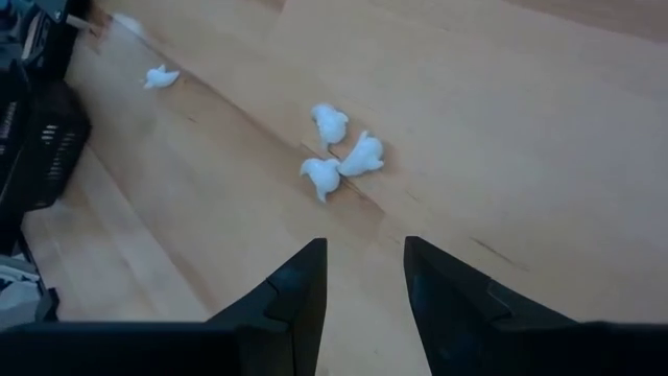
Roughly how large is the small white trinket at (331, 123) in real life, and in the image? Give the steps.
Actual span ≈ 2.4 cm
Endpoints: (325, 103), (338, 142)
Apparent span = √((338 − 325)² + (142 − 103)²) = 41 px
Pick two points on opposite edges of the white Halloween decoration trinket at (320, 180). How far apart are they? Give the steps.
Actual span ≈ 2.2 cm
Endpoints: (320, 160), (320, 198)
Apparent span = 198 − 160 = 38 px
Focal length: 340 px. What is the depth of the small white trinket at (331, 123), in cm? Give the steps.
Distance = focal length × actual span / apparent span = 340 × 2.4 / 41 = 19.9 cm
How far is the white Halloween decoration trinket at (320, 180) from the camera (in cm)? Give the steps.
Distance = focal length × actual span / apparent span = 340 × 2.2 / 38 = 19.7 cm
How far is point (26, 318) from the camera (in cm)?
44.0
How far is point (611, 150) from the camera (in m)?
0.126
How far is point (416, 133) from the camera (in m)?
0.169
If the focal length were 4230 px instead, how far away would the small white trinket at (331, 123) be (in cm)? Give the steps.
Distance = focal length × actual span / apparent span = 4230 × 2.4 / 41 = 247.6 cm
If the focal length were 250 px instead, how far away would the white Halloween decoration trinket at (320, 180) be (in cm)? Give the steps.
Distance = focal length × actual span / apparent span = 250 × 2.2 / 38 = 14.5 cm
